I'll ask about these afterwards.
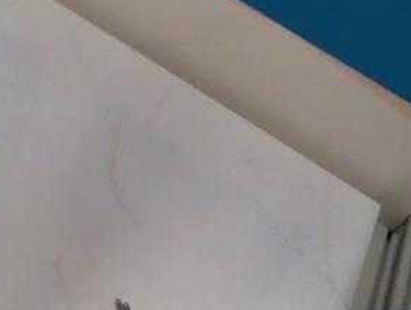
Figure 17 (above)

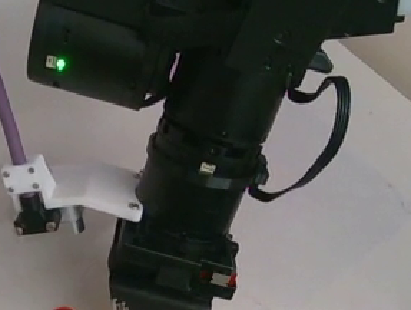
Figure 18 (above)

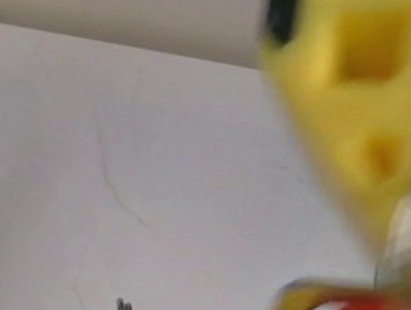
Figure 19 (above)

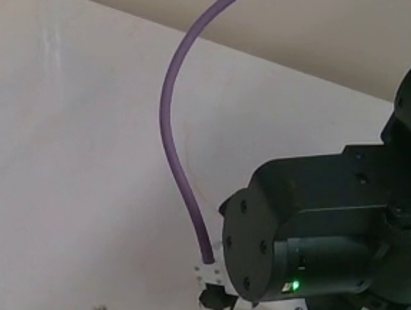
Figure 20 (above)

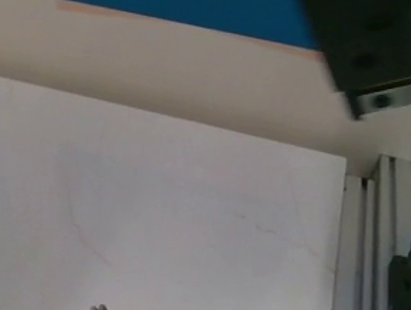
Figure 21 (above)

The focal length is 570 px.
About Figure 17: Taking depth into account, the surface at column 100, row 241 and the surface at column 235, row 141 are thirty centimetres apart.
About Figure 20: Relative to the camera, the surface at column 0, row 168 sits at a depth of fifty-eight centimetres.
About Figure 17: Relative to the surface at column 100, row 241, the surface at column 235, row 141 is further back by twenty-four centimetres.
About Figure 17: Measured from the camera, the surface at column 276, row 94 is eighty-three centimetres away.
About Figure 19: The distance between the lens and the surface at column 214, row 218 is fifty-nine centimetres.
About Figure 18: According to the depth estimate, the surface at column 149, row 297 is thirty centimetres from the camera.
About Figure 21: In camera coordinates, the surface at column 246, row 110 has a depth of eighty-four centimetres.
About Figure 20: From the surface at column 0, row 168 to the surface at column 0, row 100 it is twelve centimetres.
